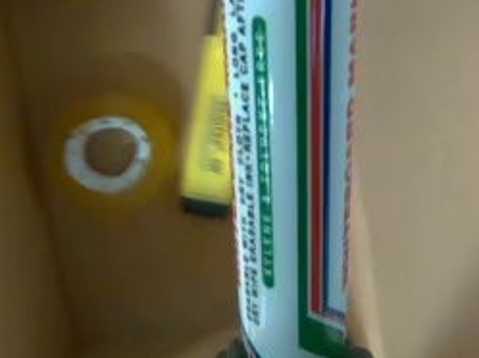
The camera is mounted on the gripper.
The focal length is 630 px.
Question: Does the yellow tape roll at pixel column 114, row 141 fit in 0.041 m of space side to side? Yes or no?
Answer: no

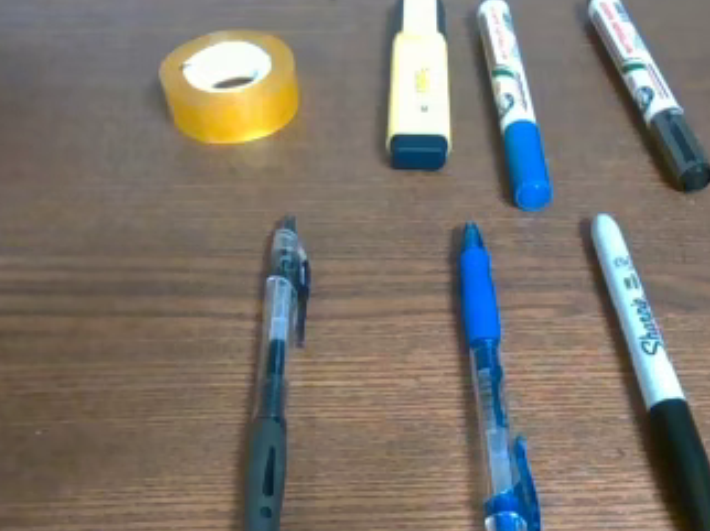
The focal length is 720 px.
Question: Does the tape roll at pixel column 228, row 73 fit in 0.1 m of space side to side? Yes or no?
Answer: yes

